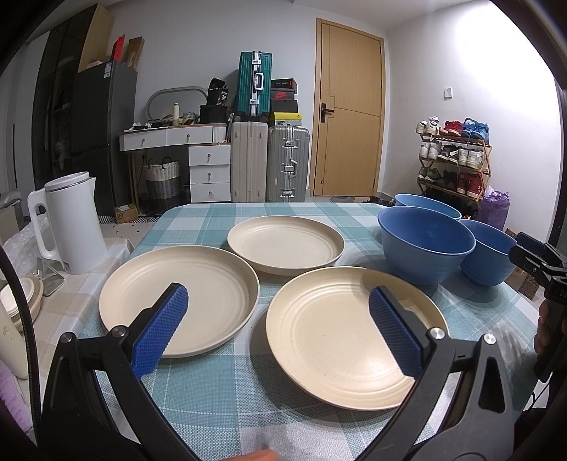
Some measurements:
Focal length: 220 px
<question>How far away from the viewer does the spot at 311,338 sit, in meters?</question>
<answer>~0.215 meters.</answer>
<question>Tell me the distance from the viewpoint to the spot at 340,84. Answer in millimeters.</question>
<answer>~2415 millimeters.</answer>
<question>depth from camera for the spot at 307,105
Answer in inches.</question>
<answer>~96.5 inches.</answer>
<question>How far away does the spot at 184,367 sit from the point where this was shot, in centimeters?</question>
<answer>~17.1 centimeters.</answer>
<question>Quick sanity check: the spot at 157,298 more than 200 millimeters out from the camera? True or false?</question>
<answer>True.</answer>
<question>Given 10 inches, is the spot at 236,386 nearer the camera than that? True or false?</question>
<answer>True.</answer>
